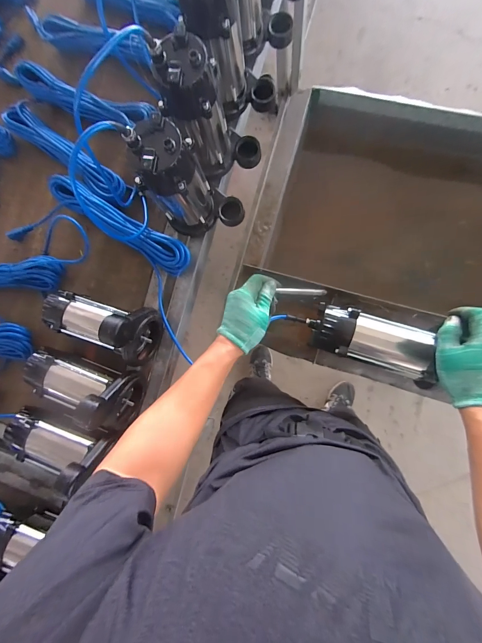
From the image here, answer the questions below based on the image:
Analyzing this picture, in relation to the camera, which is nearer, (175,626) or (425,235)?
(175,626)

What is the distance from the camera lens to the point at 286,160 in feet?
2.040

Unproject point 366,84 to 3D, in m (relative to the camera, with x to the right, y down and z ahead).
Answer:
(0.617, -1.162, 1.377)

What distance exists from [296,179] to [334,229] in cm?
17.6

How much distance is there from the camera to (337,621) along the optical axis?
0.171 meters

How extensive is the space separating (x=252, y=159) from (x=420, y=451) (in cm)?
135.5

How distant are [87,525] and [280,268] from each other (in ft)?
2.476

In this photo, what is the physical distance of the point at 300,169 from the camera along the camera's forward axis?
78.1 centimetres

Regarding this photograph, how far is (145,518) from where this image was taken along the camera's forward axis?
0.303 meters

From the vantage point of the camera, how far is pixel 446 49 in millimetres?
1293

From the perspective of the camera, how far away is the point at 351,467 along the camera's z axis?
34.2 cm

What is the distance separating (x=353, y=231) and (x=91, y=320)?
27.41 inches

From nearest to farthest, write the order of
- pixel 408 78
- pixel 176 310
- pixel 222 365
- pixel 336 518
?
pixel 336 518, pixel 222 365, pixel 176 310, pixel 408 78

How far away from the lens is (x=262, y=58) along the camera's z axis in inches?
47.45

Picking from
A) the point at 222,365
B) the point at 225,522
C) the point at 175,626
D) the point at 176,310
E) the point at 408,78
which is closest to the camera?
the point at 175,626

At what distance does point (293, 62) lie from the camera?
1102 mm

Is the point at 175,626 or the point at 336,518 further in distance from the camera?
the point at 336,518

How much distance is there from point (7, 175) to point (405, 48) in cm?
175.8

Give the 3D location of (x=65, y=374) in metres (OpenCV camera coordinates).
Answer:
(-0.355, 0.107, 0.568)

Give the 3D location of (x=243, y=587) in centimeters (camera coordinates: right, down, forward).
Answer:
(0.1, 16.9, 17.9)

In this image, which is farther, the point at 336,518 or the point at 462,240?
the point at 462,240

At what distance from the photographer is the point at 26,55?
27.79 inches

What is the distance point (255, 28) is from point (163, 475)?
84.4 centimetres
